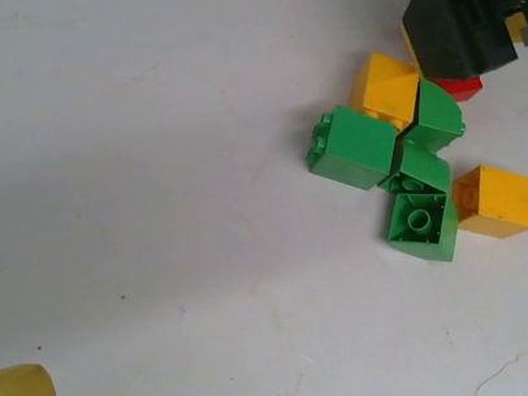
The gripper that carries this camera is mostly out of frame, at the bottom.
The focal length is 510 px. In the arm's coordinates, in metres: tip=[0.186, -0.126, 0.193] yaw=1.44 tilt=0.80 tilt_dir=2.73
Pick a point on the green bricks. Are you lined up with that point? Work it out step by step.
Green bricks: at (353, 145)
Spot straight below the gripper: (211, 376)
Gap right in the picture ≈ 0.070 m
Gap up in the picture ≈ 0.121 m
Picture right, in the arm's axes = (cos(yaw), sin(yaw)) = (cos(1.44), sin(1.44)) = (0.130, 0.991)
Picture up, in the arm's axes = (-sin(yaw), cos(yaw)) = (-0.991, 0.130)
Move = gap right · picture right + gap up · picture up = 0.070 · (0.130, 0.991) + 0.121 · (-0.991, 0.130) = (-0.111, 0.085) m
Goal = tip + move = (0.186, -0.126) + (-0.111, 0.085) = (0.075, -0.041) m
Length of the move = √((-0.111)² + 0.085²) = 0.140 m
Lined up (within 0.02 m)? 0.140 ≥ 0.02, so no
